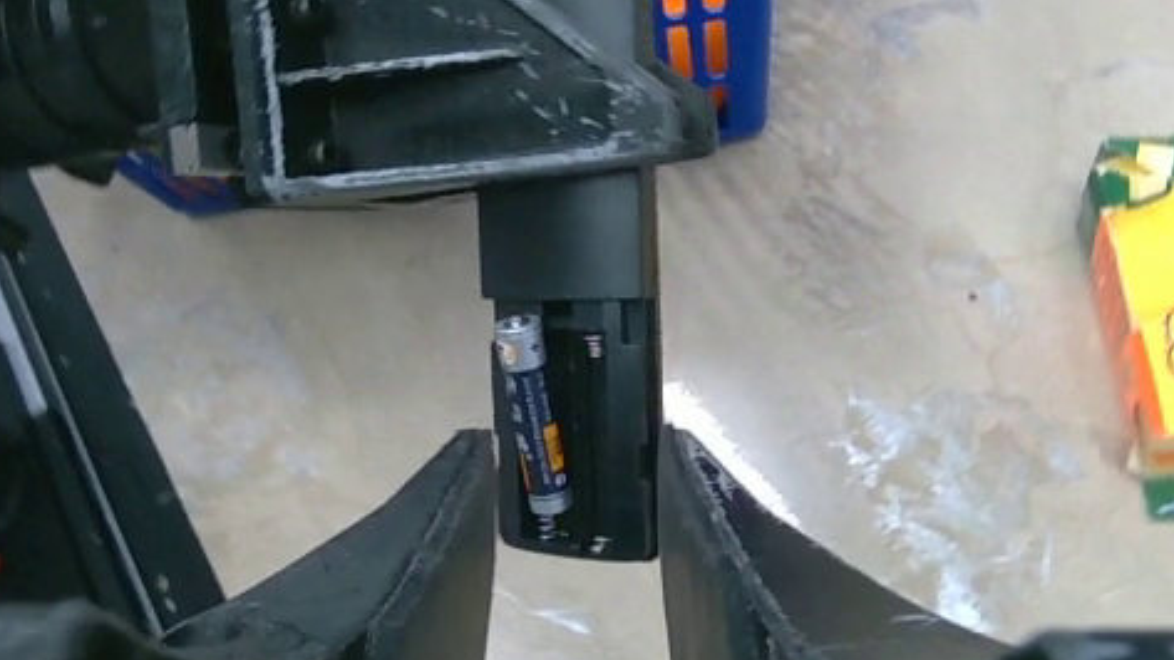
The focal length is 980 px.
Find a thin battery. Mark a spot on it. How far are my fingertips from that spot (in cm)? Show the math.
Where the fingertips would meet: at (573, 447), depth ≈ 14.9 cm
Thin battery: at (522, 353), depth ≈ 19.8 cm
Forward = object depth - fingertip depth = 19.8 - 14.9 = 4.9 cm
Right of the fingertips ≈ -1.1 cm
Down from the fingertips ≈ -1.3 cm
Total distance = sqrt(forward^2 + right^2 + down^2) = sqrt(4.9^2 + (-1.1)^2 + (-1.3)^2) = 5.2 cm
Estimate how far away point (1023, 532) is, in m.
0.366
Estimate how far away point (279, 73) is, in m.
0.191
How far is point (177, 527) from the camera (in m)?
0.459
